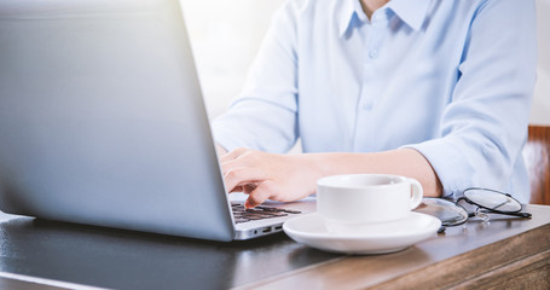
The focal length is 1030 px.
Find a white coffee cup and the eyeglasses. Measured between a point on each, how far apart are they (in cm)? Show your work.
White coffee cup: at (365, 199), depth ≈ 93.9 cm
Eyeglasses: at (469, 201), depth ≈ 112.6 cm
Offset in the image plane ≈ 13.1 cm
Depth offset = 112.6 − 93.9 = 18.7 cm
Total distance = √(offset in the image plane² + depth offset²) = √(13.1² + 18.7²) = 22.8 cm
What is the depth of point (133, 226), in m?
1.048
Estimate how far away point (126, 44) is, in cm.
94.9
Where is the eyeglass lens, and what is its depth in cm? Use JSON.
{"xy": [492, 199], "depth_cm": 112.4}
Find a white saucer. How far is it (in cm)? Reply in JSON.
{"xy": [363, 238], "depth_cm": 91.2}
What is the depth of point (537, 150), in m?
1.710
